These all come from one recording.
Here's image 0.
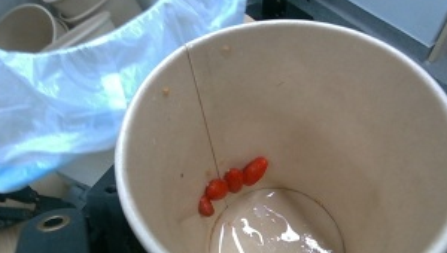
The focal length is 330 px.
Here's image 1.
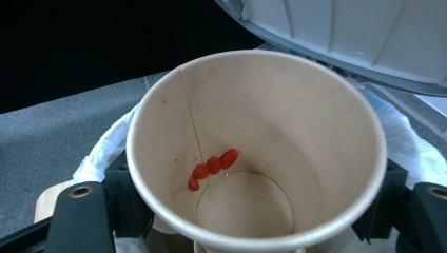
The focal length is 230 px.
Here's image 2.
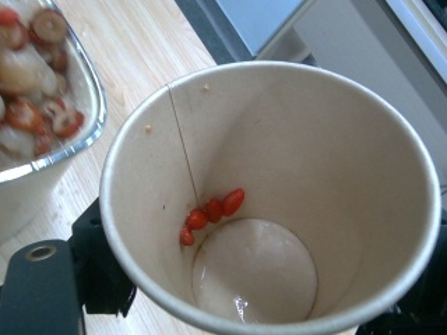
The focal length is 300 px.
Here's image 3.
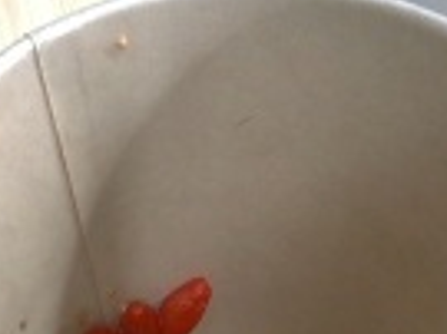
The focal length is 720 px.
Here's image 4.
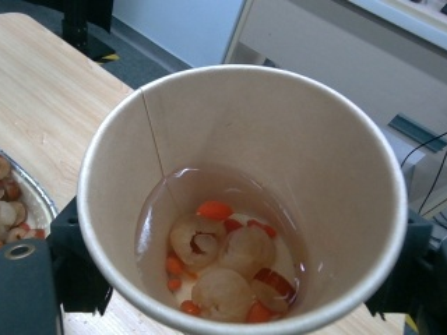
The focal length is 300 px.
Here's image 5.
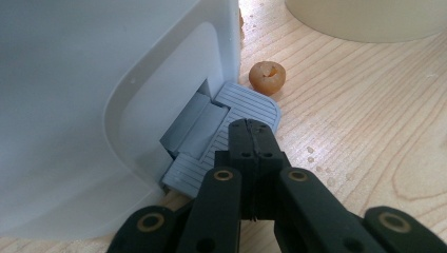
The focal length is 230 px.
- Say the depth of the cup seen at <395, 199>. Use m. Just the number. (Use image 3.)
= 0.108
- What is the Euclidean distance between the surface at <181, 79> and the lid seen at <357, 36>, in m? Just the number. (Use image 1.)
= 0.124
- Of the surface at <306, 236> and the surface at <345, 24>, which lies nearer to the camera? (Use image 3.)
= surface at <345, 24>
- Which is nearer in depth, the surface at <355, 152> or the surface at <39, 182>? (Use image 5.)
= surface at <39, 182>
